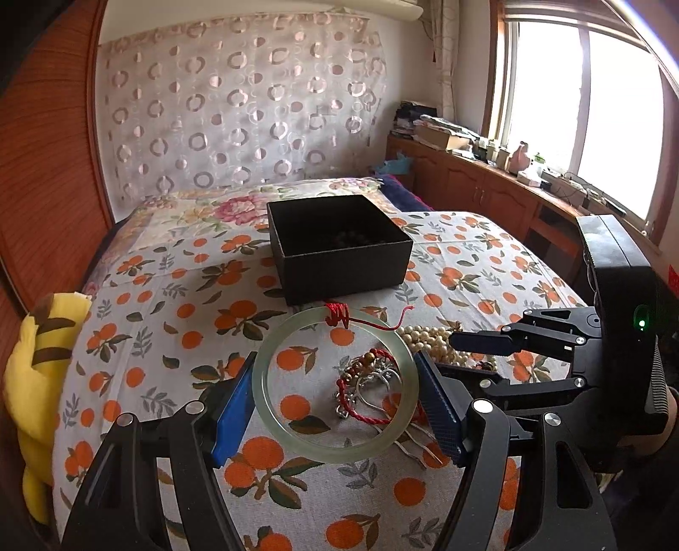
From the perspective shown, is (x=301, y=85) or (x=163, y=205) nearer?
(x=163, y=205)

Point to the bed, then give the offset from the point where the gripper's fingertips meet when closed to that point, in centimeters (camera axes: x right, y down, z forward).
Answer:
[169, 339], offset (-15.6, 1.2, 7.1)

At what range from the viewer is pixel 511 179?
1.12 meters

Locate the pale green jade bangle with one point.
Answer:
[335, 383]

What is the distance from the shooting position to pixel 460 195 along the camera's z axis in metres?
1.49

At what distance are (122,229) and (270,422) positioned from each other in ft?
3.89

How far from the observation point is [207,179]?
5.737 ft

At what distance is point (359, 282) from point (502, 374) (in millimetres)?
164

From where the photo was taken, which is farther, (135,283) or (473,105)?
(473,105)

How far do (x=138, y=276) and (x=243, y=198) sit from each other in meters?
1.00

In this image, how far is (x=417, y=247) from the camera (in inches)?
13.67

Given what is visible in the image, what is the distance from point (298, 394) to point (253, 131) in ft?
6.75

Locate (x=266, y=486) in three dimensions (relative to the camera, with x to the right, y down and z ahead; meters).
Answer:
(-0.045, 0.123, 0.122)

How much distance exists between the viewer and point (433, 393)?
3.45 inches

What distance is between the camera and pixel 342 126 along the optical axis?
1.85 meters

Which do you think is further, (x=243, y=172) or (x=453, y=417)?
(x=243, y=172)

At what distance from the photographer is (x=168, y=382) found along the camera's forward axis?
168 mm

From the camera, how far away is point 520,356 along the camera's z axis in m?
0.21

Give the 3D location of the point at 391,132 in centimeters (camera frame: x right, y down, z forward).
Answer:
(47.4, -140.1, 201.7)

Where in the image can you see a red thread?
(339, 316)
